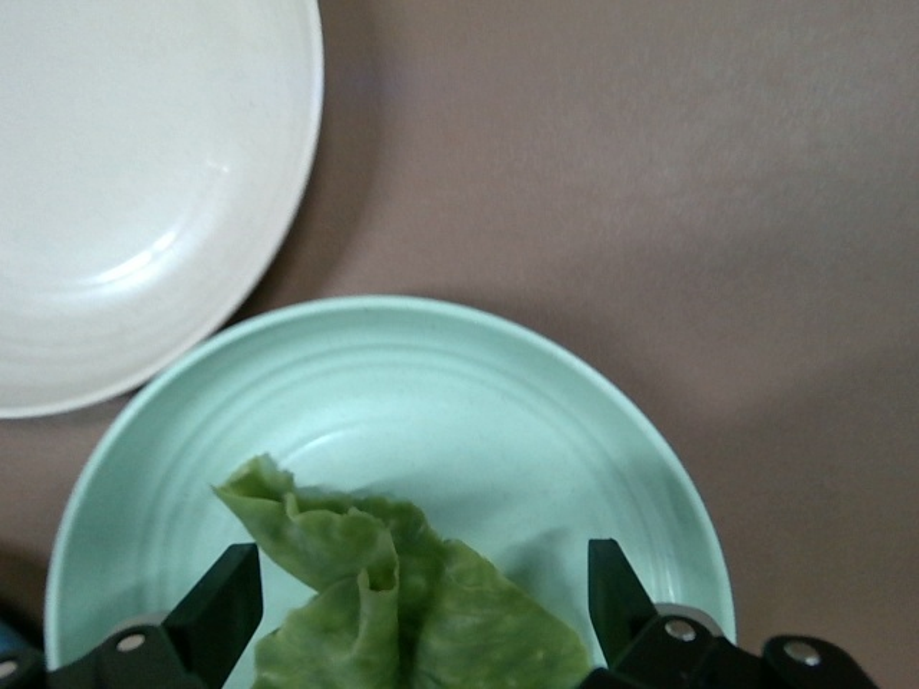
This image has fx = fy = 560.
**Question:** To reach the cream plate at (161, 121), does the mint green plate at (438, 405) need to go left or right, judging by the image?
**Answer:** Left.

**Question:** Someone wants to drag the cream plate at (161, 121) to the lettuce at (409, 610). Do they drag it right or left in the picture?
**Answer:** Right.

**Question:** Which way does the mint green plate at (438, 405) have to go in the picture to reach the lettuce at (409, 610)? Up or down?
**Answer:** Down.

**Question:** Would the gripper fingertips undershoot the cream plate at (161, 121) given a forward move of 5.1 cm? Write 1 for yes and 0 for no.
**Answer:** 0

